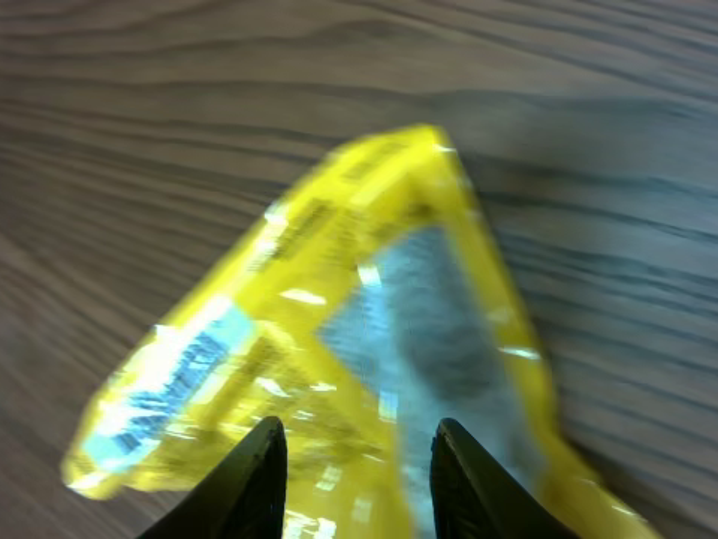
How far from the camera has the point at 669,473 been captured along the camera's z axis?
12.2cm

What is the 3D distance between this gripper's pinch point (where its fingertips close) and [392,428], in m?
0.046

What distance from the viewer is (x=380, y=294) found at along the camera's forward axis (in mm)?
137

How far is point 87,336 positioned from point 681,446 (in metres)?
0.199

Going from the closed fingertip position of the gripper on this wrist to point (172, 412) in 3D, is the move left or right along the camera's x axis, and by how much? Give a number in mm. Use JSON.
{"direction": "left", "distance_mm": 47}

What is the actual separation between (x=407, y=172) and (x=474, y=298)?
38mm

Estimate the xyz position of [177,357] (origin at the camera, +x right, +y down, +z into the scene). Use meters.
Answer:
(-0.046, 0.022, 0.123)

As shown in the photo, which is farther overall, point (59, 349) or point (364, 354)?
point (59, 349)

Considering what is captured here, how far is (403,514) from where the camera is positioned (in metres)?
0.139

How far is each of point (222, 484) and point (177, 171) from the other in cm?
13.0

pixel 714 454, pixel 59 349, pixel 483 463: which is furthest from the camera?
pixel 59 349

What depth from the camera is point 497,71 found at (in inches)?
5.20

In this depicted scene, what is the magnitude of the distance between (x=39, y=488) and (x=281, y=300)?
160mm

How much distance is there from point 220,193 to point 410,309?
7.7 centimetres

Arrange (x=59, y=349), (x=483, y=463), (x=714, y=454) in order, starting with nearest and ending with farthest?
(x=483, y=463), (x=714, y=454), (x=59, y=349)

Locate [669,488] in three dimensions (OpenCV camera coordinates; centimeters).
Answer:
(7.8, 5.5, 12.2)

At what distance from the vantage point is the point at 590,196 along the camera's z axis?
125mm

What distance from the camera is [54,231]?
0.628 ft

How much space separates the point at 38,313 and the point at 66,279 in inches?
0.87

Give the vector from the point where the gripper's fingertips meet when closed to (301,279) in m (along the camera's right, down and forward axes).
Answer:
(-0.014, -0.032, 0.033)

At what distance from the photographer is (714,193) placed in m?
0.116

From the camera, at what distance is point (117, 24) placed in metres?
0.177

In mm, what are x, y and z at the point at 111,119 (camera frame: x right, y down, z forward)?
(-93, -56, 180)

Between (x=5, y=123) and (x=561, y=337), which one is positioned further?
(x=5, y=123)

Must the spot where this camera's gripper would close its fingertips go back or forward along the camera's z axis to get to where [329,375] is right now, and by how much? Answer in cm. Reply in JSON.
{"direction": "forward", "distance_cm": 3.6}

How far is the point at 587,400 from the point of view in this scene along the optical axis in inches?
5.03
